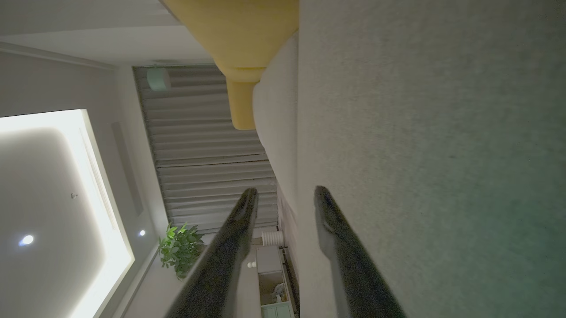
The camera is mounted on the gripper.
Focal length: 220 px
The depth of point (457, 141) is 0.10 meters.
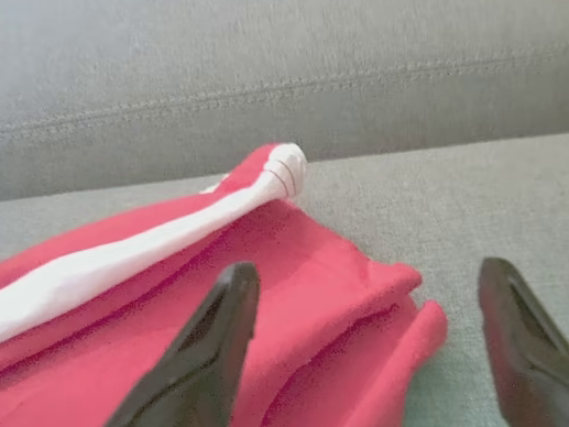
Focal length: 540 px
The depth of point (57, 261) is 0.19 meters.
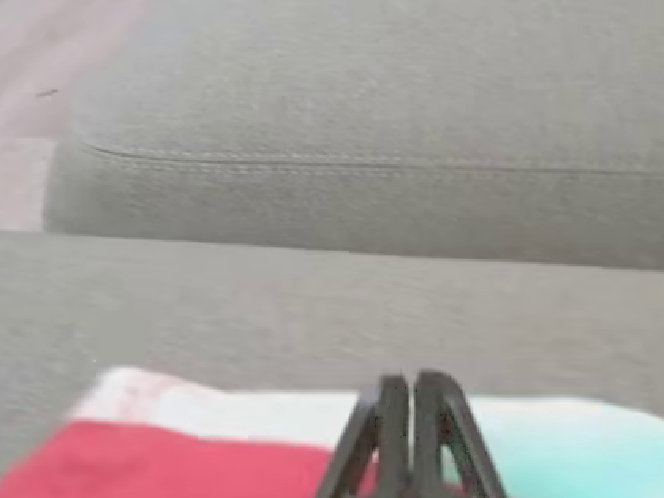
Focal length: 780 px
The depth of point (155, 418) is 0.19 meters.
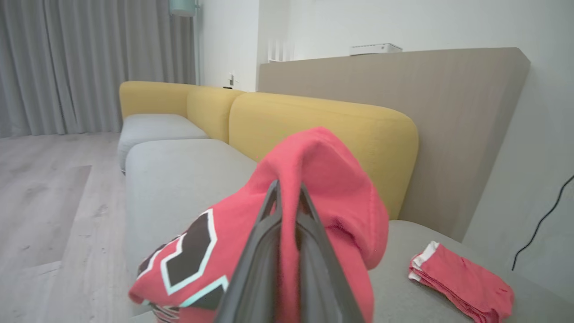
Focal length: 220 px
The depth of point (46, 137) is 2.35 meters.
